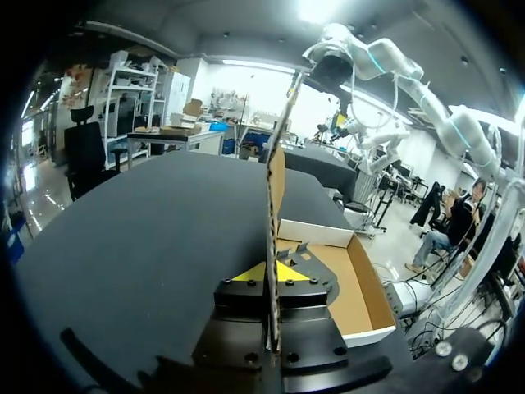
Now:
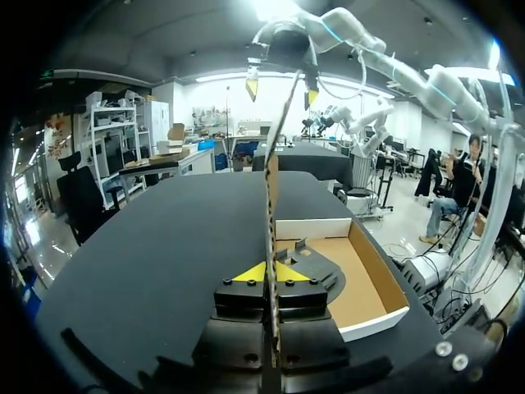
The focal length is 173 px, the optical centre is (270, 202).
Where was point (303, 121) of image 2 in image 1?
[318, 126]
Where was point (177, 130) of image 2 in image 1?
[194, 106]
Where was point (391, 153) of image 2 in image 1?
[396, 176]
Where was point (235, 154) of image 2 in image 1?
[244, 142]
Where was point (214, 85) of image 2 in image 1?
[239, 71]
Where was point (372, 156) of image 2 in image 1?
[378, 175]
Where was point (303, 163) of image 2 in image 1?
[310, 166]
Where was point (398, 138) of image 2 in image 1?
[406, 164]
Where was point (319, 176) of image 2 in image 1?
[323, 182]
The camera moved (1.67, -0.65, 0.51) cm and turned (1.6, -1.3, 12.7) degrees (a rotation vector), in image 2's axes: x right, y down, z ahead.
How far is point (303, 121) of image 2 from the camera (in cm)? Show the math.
Match in image 1: (318, 126)
Lens distortion: too large to triangulate
Estimated depth ~ 197.3 cm
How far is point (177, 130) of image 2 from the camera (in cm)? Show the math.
Match in image 1: (194, 106)
Lens distortion: too large to triangulate
Estimated depth ~ 129.5 cm
